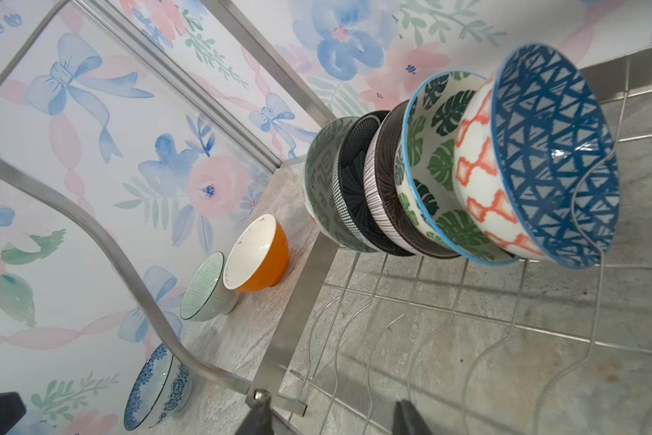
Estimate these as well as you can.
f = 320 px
1. I need to center on the glazed bowls at (553,156). Shift left or right?
right
2. Homework: in the wrist camera image, how far above or below the gripper axis is the glazed bowls at (553,156)? Use centimetres.
up 3.4 centimeters
3. Along the tool's pointing axis, how far past the tip is the glazed bowls at (553,156)? Use centimetres.
approx. 15.4 centimeters
